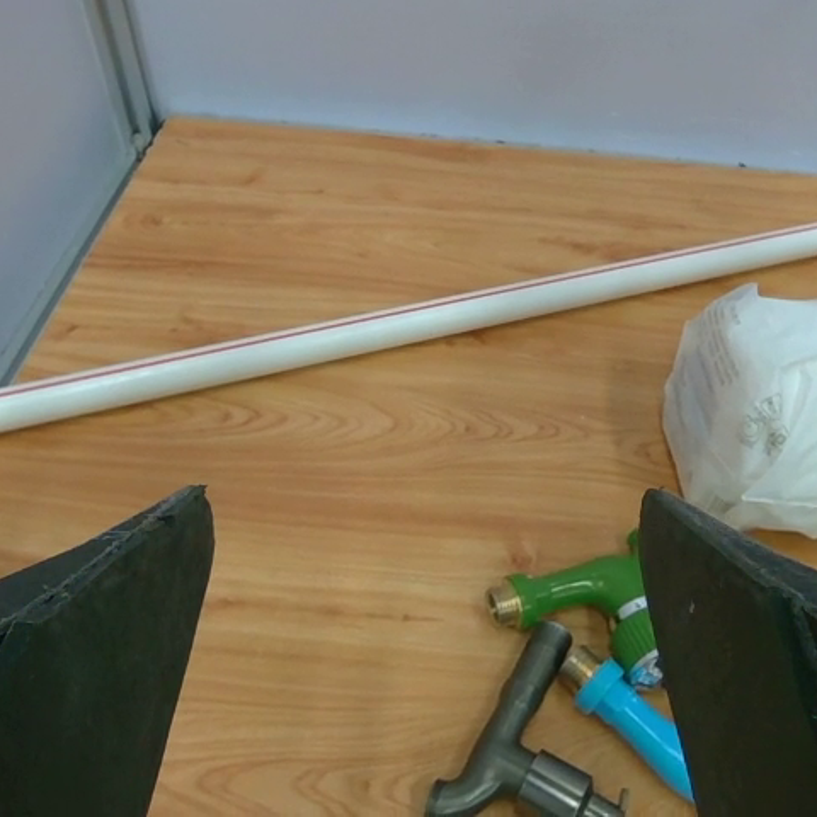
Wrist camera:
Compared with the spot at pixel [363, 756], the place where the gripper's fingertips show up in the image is higher.
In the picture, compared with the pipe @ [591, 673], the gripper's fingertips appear higher.
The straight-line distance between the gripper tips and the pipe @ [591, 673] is 23 cm.
